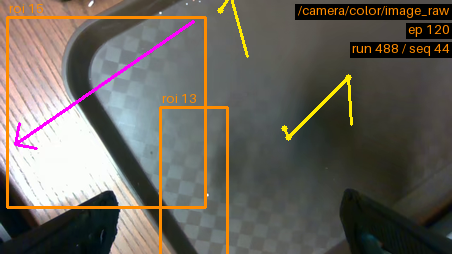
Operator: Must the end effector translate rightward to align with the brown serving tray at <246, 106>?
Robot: yes
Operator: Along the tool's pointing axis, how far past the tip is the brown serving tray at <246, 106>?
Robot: roughly 128 mm
